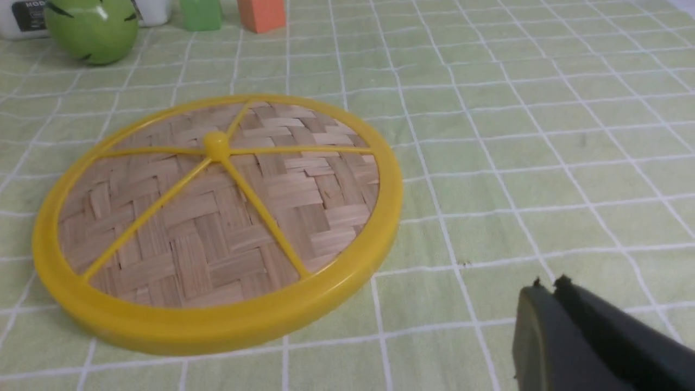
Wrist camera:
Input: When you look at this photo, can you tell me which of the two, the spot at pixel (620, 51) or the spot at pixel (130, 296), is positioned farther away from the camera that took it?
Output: The spot at pixel (620, 51).
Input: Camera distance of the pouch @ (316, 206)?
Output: I don't see any pouch in this image.
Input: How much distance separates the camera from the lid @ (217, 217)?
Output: 270 mm.
